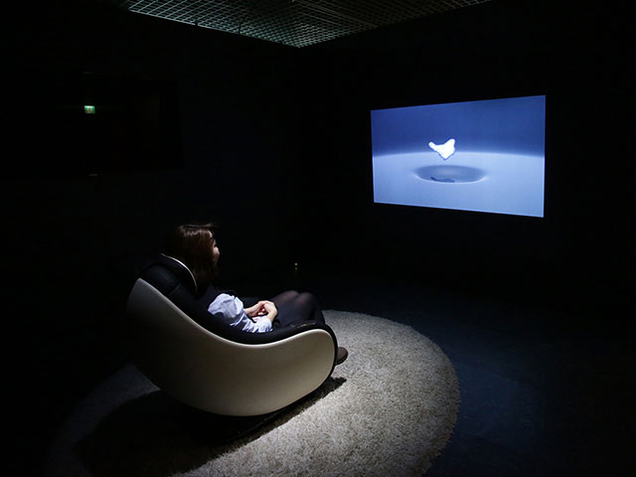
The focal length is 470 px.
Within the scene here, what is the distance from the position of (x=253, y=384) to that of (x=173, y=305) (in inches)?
24.0

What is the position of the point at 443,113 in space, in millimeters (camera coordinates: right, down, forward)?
(1241, -1231, 4594)

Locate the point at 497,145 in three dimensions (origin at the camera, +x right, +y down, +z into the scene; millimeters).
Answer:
(1638, -848, 4247)

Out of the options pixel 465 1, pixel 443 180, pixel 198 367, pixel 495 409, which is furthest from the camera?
pixel 443 180

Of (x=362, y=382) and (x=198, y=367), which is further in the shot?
(x=362, y=382)

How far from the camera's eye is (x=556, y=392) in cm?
284

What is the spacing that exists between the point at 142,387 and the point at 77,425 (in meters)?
0.48

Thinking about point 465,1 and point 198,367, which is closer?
point 198,367

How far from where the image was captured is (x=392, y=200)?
526 cm

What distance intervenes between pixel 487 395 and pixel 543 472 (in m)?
0.70

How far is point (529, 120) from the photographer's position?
4004 millimetres

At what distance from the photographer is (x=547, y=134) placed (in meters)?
3.95

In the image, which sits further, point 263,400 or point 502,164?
point 502,164

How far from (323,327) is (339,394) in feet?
1.71

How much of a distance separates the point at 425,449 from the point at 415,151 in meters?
3.27

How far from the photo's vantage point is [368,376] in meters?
3.09

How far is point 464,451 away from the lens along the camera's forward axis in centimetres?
233

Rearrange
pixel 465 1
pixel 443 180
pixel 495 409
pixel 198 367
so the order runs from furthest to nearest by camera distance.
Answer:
pixel 443 180, pixel 465 1, pixel 495 409, pixel 198 367

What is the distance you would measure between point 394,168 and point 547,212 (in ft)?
5.50

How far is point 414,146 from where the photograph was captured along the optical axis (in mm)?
4896

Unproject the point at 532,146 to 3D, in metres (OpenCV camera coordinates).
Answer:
(1.85, -0.79, 4.02)

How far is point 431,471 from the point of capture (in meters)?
2.20

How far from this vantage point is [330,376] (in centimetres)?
306
